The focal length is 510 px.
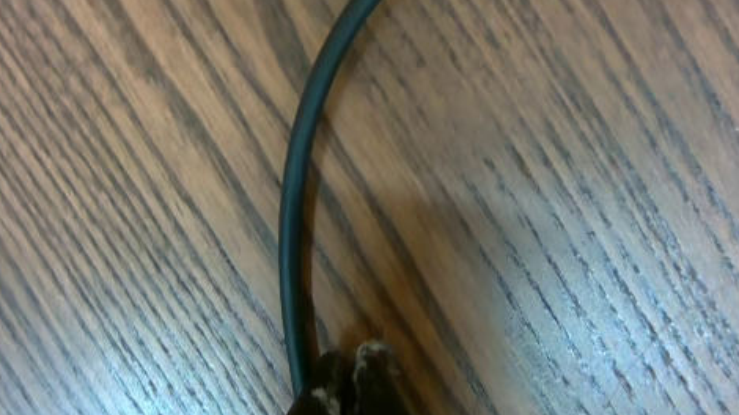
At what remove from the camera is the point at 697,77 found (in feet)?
0.294

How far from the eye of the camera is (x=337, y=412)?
7.4 centimetres

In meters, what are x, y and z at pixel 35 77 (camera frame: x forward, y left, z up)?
(0.094, 0.064, 0.025)

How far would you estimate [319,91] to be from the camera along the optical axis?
3.56 inches

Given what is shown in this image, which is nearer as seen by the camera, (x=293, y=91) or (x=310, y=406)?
(x=310, y=406)

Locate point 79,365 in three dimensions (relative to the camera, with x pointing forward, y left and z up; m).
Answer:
(0.100, 0.058, -0.031)

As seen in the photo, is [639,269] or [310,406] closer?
[310,406]

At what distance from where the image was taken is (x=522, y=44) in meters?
0.090

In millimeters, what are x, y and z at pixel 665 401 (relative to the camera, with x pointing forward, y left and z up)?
(96, -55, -36)

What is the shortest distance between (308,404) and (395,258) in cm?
3.2

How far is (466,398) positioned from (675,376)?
0.038 meters

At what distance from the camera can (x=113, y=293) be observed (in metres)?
0.098

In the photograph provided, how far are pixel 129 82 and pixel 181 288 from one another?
0.040 metres

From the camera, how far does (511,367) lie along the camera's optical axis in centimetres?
9.6

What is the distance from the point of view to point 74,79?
9.4cm

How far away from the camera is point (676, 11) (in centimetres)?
8.9

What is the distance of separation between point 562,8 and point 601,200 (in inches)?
1.36

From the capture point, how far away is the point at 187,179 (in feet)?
0.312

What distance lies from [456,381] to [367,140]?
0.158 feet

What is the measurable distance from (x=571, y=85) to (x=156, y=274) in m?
0.084
